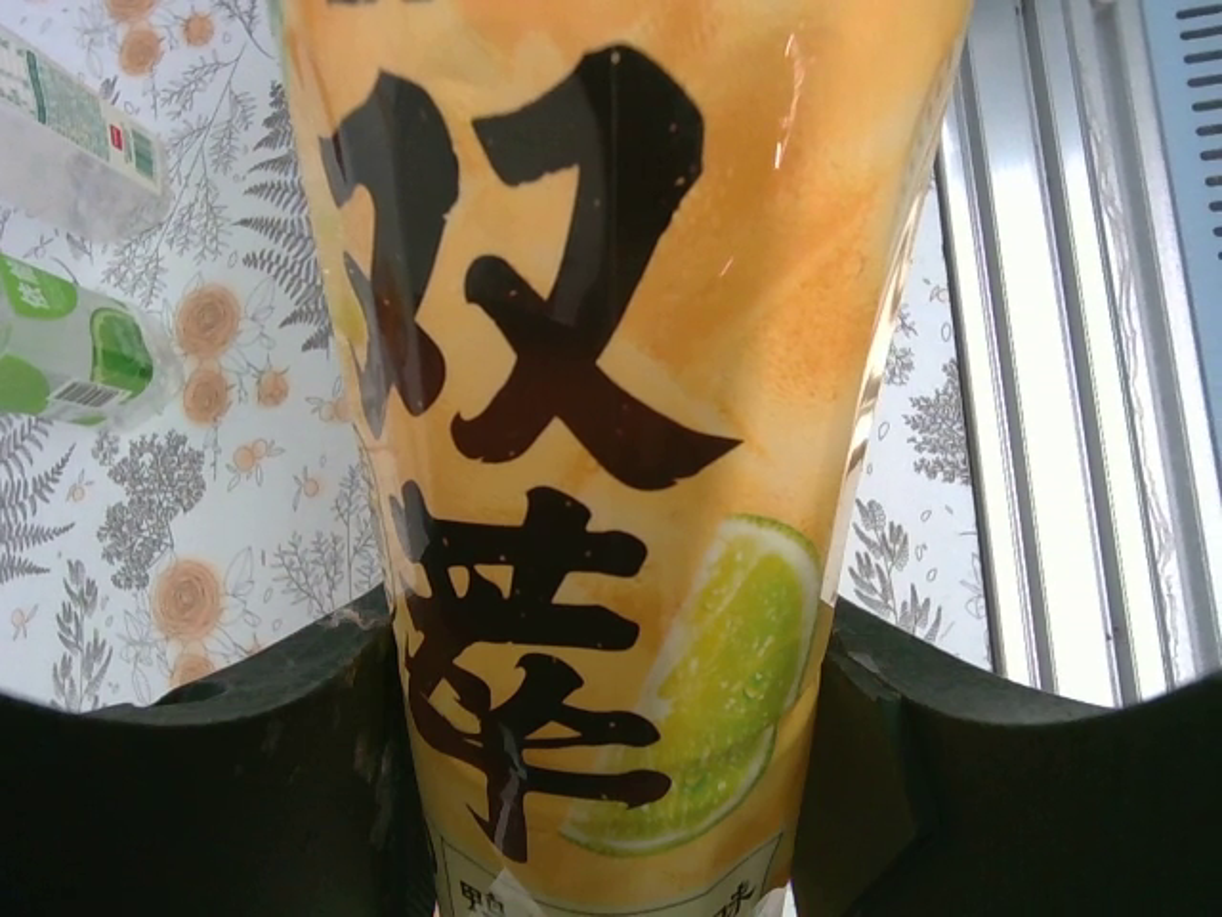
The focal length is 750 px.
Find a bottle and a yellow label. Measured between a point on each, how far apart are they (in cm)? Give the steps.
Bottle: at (83, 362), depth ≈ 33.6 cm
Yellow label: at (613, 224), depth ≈ 5.2 cm
Offset in the image plane ≈ 23.9 cm
Depth offset = 33.6 − 5.2 = 28.4 cm
Total distance = √(offset in the image plane² + depth offset²) = √(23.9² + 28.4²) = 37.1 cm
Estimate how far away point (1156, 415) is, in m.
0.30
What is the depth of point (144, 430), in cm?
39.8
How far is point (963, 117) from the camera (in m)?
0.34
